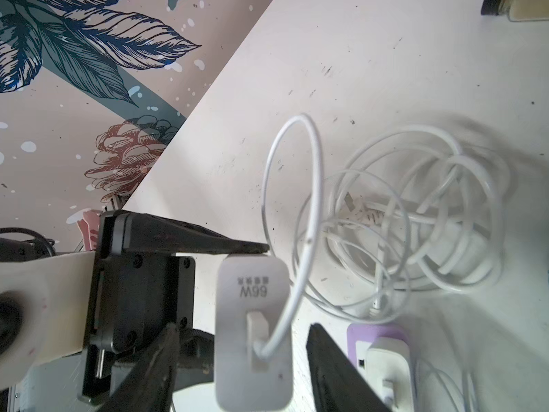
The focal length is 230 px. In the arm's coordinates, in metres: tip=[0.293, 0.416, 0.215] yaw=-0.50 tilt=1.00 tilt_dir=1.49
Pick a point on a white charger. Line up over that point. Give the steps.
White charger: at (250, 285)
Going straight down, the gripper lands at: (241, 334)
Gap right in the picture ≈ 0.011 m
Gap up in the picture ≈ 0.017 m
Picture right, in the arm's axes = (cos(yaw), sin(yaw)) = (cos(-0.50), sin(-0.50)) = (0.878, -0.479)
Picture up, in the arm's axes = (-sin(yaw), cos(yaw)) = (0.479, 0.878)
Move = gap right × picture right + gap up × picture up = 0.011 × (0.878, -0.479) + 0.017 × (0.479, 0.878) = (0.018, 0.010) m
Goal = tip + move = (0.293, 0.416) + (0.018, 0.010) = (0.311, 0.426) m
Length of the move = √(0.018² + 0.010²) = 0.021 m
Lined up already (within 0.02 m)? 0.021 ≥ 0.02, so no
